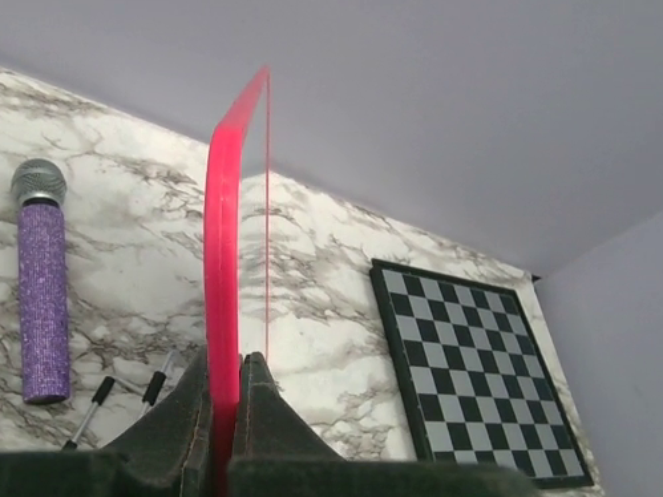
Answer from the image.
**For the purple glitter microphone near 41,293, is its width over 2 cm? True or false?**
True.

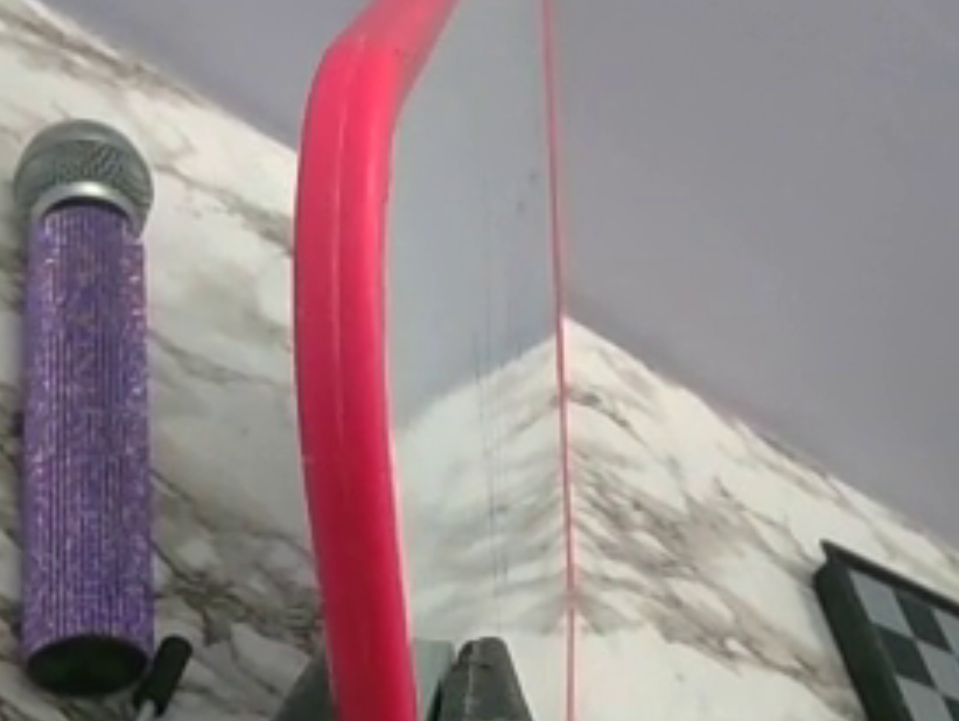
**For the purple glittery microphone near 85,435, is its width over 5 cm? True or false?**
False.

